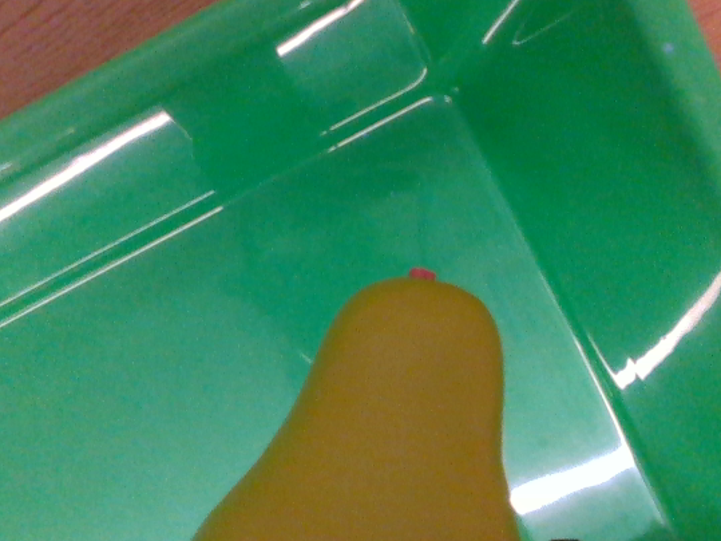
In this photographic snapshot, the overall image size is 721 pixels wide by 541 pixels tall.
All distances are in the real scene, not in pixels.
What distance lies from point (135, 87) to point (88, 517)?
0.657ft

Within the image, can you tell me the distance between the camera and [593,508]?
32.3cm

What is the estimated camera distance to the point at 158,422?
308 mm

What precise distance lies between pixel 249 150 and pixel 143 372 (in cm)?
9.3

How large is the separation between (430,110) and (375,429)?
19.3cm

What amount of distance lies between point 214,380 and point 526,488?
0.420 feet

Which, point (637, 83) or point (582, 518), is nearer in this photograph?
point (637, 83)

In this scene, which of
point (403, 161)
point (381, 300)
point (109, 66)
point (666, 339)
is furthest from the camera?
point (403, 161)

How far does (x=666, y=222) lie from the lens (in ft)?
0.690

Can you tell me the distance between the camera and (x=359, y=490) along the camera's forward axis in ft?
0.391

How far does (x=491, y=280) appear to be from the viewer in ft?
1.013

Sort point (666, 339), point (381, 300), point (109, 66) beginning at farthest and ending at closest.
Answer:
point (666, 339)
point (109, 66)
point (381, 300)

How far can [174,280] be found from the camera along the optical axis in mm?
302

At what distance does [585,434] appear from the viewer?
318 mm

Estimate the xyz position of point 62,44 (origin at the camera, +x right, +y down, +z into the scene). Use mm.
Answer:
(-106, -80, 293)

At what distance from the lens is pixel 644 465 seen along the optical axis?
1.049ft

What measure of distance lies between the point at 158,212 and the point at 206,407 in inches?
2.99

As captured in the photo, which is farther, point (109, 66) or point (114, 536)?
point (114, 536)

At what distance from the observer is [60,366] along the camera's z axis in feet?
0.997

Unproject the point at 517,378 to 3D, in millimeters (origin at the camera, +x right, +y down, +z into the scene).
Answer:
(60, 41, 314)

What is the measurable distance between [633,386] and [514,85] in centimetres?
11.8

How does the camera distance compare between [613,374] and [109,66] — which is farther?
[613,374]

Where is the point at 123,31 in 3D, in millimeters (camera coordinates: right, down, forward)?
(-84, -85, 294)
